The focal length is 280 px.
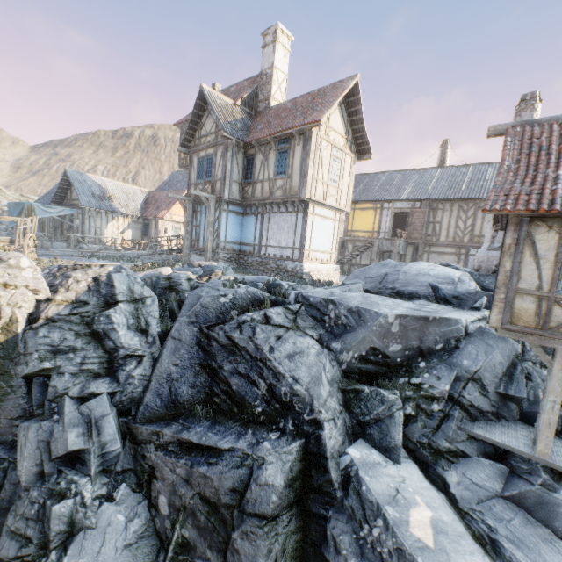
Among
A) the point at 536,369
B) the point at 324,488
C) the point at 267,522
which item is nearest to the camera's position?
the point at 267,522

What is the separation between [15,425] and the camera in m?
7.02

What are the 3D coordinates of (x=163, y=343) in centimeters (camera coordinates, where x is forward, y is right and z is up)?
(831, -347, -186)

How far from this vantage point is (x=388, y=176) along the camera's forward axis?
22844 mm

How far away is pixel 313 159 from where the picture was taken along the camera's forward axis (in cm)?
1295

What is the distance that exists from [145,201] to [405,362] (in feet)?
94.5

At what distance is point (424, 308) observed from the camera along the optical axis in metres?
8.91

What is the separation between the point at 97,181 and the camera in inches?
990

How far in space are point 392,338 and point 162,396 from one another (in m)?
6.74

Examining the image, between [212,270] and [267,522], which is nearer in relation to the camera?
[267,522]

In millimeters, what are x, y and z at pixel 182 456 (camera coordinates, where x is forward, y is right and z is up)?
(6820, -2398, -4252)

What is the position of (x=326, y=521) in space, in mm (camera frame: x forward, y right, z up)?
(6594, 1061, -5636)

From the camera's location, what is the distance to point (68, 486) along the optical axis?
253 inches

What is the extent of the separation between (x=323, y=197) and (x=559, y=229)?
355 inches

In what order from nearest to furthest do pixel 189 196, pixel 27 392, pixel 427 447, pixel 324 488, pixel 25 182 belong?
pixel 324 488
pixel 27 392
pixel 427 447
pixel 189 196
pixel 25 182

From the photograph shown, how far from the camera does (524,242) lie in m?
7.06

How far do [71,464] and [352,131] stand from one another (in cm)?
1735

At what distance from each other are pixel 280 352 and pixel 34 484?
20.8ft

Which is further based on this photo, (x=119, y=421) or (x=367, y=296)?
(x=367, y=296)

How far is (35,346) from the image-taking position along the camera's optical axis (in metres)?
6.98

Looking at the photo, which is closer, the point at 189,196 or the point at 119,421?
the point at 119,421

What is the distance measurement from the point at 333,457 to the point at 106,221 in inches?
1028

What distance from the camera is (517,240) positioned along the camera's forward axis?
7117mm
